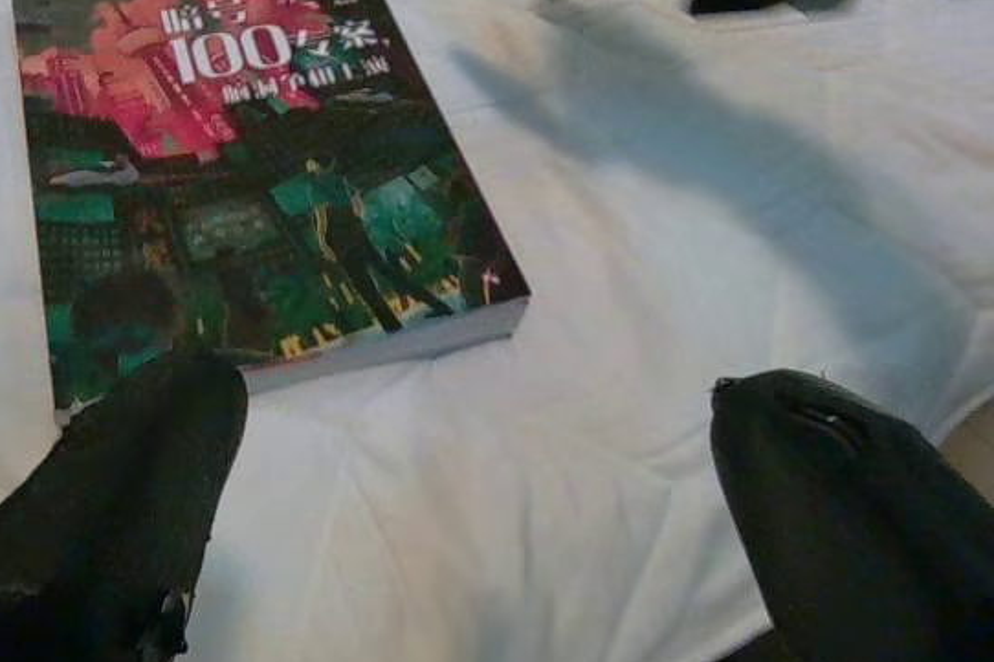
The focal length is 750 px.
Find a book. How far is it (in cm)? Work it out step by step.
Location: (257, 195)
Opposite edges: (33, 199), (447, 128)
Apparent size = sqrt((447 - 33)**2 + (199 - 128)**2) = 420 px
Physical size ~ 14.0 cm
Distance = focal length * physical size / apparent size = 750 * 14.0 / 420 = 25.0 cm
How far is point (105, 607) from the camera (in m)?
0.064
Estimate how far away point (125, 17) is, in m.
0.281
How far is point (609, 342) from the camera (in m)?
0.250
